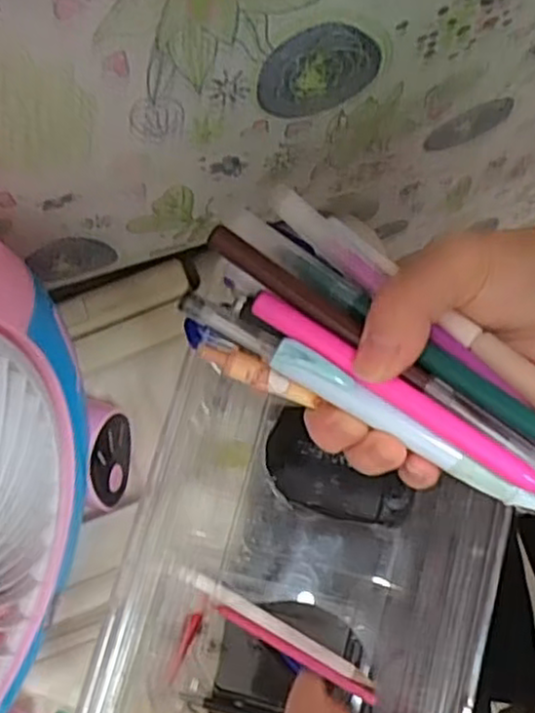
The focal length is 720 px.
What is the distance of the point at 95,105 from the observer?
248mm

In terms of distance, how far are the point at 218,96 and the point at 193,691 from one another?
26.6cm

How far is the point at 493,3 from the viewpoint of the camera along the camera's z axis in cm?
24.6

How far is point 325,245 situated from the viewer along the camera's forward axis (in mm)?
257

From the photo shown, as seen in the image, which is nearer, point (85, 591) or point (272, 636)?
point (272, 636)

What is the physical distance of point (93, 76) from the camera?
0.238m

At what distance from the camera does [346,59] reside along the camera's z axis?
0.251m

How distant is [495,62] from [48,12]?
16.9 cm

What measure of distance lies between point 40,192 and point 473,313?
165 millimetres

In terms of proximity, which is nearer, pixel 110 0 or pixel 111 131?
pixel 110 0

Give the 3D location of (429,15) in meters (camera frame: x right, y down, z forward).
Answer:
(0.053, -0.109, 0.243)

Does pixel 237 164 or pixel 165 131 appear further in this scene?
pixel 237 164

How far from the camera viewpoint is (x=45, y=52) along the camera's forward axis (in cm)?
22.8

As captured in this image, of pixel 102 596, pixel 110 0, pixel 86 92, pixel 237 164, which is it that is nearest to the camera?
pixel 110 0

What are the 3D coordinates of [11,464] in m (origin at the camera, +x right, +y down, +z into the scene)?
(-0.099, 0.042, 0.279)

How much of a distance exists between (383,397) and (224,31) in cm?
12.5

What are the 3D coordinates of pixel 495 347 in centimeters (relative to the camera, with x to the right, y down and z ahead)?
(7.8, -0.3, 24.5)

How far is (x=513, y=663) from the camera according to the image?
35.4 centimetres

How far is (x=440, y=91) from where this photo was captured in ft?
0.973

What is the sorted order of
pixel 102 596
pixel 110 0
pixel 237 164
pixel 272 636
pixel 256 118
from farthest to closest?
pixel 102 596 → pixel 272 636 → pixel 237 164 → pixel 256 118 → pixel 110 0

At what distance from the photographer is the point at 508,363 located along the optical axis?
0.244 meters

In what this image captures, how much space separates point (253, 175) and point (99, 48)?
9.7cm

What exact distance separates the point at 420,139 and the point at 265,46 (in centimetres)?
12.5
